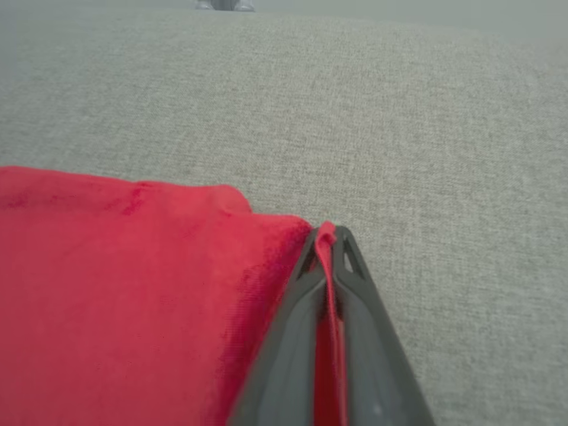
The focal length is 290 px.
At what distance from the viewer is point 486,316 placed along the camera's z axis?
0.09 meters

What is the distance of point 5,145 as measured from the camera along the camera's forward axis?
0.15 metres

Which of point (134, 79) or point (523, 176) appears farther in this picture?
point (134, 79)

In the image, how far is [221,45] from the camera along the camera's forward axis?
0.19 m

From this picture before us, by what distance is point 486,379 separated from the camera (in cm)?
8.4

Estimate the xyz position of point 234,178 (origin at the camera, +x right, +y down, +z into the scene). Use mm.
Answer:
(-21, -15, 131)

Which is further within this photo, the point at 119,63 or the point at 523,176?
the point at 119,63

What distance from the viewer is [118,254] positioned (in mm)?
117

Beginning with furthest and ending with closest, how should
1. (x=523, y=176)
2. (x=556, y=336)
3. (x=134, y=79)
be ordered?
1. (x=134, y=79)
2. (x=523, y=176)
3. (x=556, y=336)

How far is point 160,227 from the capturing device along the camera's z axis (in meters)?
0.12

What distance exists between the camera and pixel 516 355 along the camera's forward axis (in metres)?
0.09

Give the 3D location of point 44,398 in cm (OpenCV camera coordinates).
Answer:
(-7.4, 5.7, 9.4)

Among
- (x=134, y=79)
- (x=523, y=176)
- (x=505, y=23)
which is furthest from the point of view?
(x=505, y=23)

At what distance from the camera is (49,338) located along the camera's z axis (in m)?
0.10

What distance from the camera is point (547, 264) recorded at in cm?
10.0

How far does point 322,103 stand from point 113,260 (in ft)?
0.39

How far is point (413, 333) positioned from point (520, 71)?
177mm

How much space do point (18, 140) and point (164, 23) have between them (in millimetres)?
125

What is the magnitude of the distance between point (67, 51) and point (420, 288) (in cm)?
25.3

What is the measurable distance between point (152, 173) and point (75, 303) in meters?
0.06

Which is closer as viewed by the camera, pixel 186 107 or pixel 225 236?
pixel 225 236

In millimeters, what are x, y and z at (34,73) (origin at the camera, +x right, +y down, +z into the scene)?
(-153, -86, 189)

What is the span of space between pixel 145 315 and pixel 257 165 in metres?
0.07
